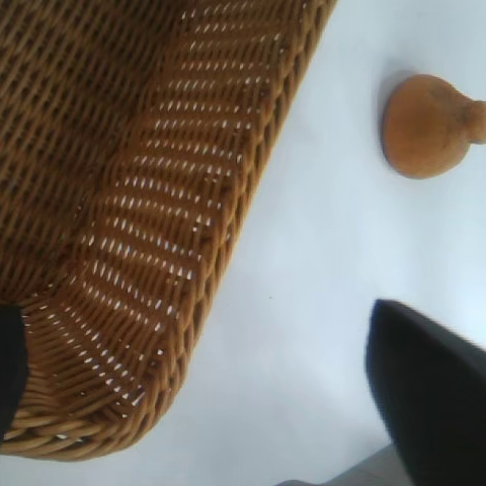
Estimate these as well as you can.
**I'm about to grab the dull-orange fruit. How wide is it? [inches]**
2.7 inches.

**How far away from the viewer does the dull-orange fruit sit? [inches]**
15.0 inches.

